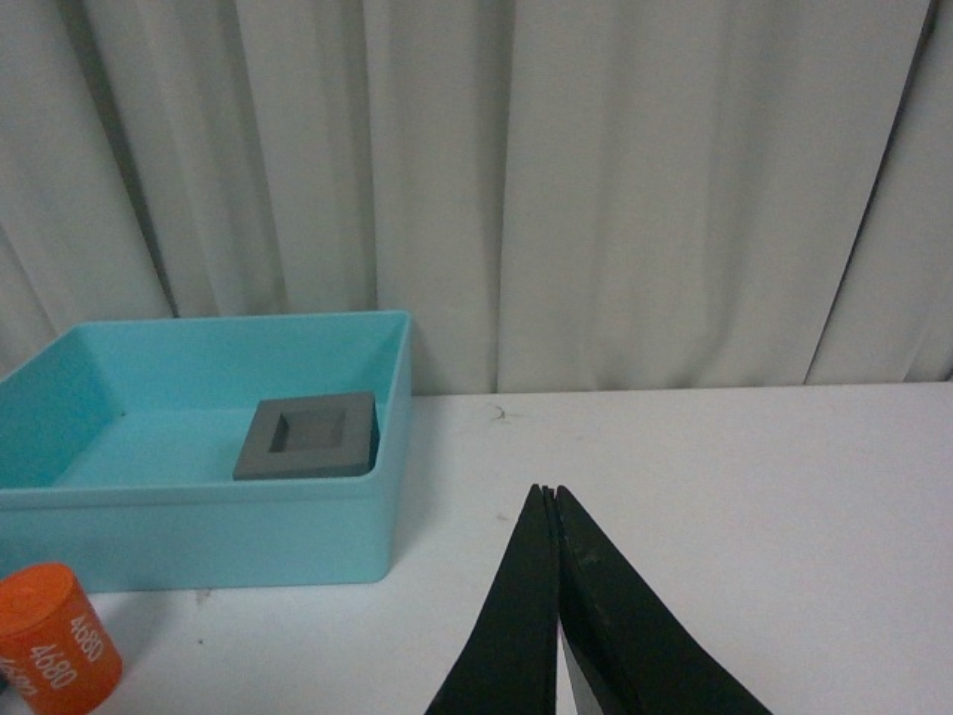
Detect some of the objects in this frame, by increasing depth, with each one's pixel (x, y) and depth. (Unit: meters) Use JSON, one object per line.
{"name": "orange cylinder", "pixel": [55, 650], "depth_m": 0.310}
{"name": "gray square block", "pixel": [325, 435], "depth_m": 0.443}
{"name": "white curtain", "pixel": [566, 194], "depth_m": 0.488}

